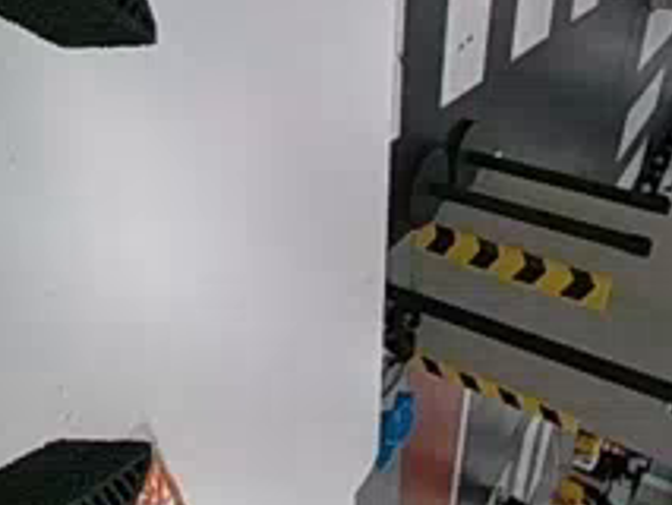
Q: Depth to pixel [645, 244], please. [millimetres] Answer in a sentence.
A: Pixel [645, 244] is at a depth of 2262mm.
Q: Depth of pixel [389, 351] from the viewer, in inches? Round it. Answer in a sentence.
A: Pixel [389, 351] lies at roughly 109in from the camera.
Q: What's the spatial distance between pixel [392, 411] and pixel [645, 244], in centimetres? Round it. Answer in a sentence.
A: The actual distance between pixel [392, 411] and pixel [645, 244] is close to 132cm.
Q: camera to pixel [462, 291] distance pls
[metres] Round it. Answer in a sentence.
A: The estimated depth of pixel [462, 291] from the camera is 2.80m.
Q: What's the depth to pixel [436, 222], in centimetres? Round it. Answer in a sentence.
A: Along the camera's viewing axis, pixel [436, 222] is 285cm out.
